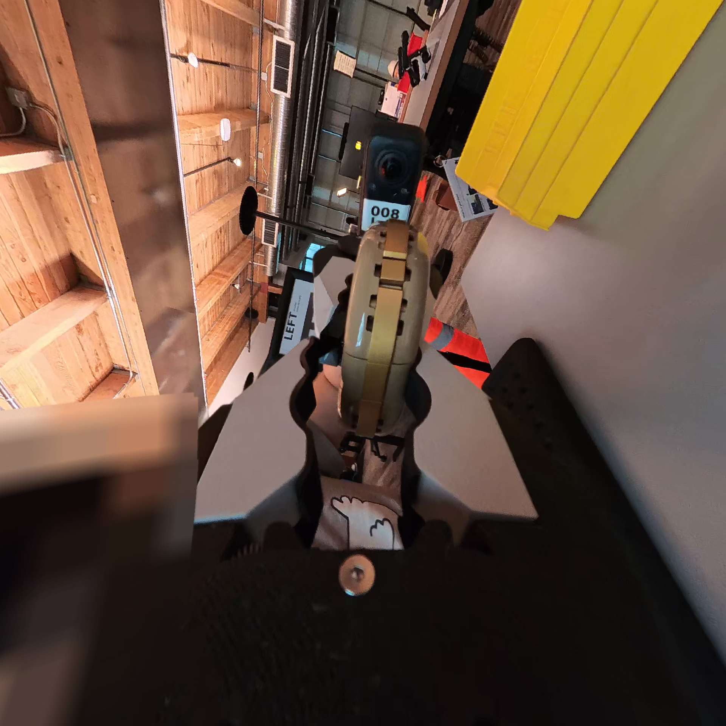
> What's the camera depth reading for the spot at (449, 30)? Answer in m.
1.105
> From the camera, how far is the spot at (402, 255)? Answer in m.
0.105
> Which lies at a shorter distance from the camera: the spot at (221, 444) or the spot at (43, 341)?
spot at (221, 444)
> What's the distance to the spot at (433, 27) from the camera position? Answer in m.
1.673
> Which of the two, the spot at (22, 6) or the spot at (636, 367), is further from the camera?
spot at (22, 6)
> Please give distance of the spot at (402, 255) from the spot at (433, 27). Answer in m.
2.420
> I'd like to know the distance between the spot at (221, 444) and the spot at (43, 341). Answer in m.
3.541
